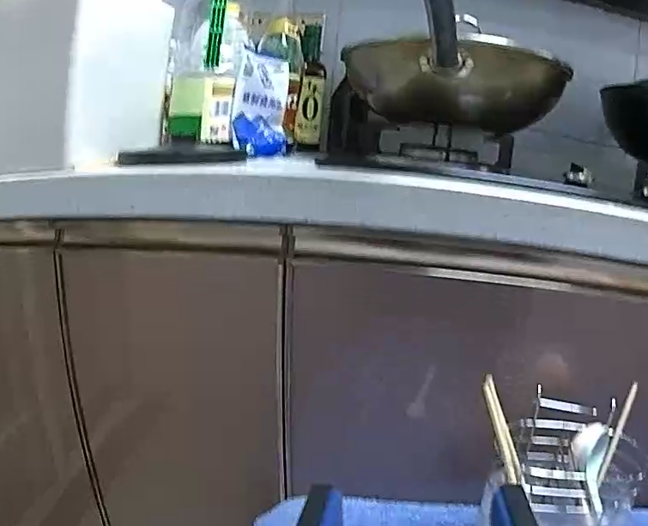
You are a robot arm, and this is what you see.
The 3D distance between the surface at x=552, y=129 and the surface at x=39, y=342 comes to 926 mm.
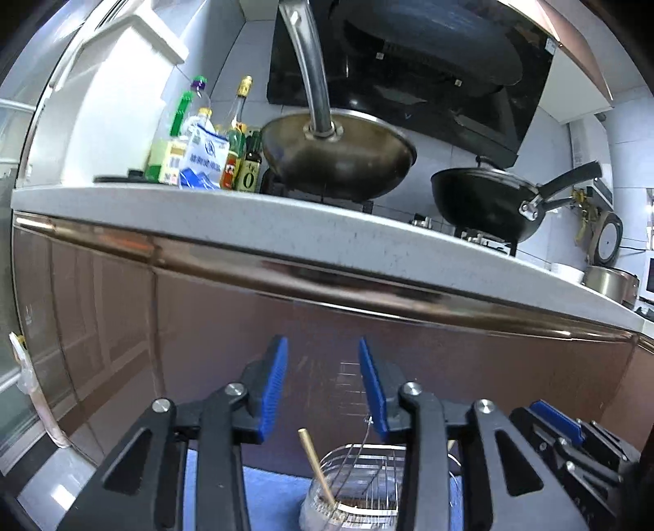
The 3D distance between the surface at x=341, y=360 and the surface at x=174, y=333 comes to 173 mm.
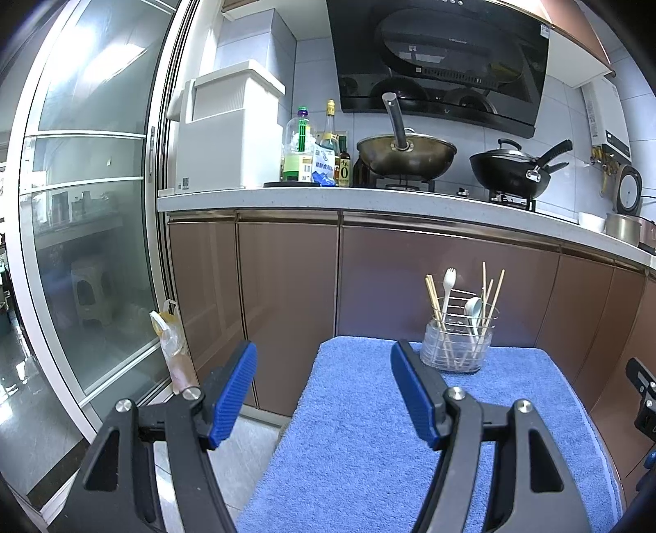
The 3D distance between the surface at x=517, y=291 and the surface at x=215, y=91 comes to 924 mm.
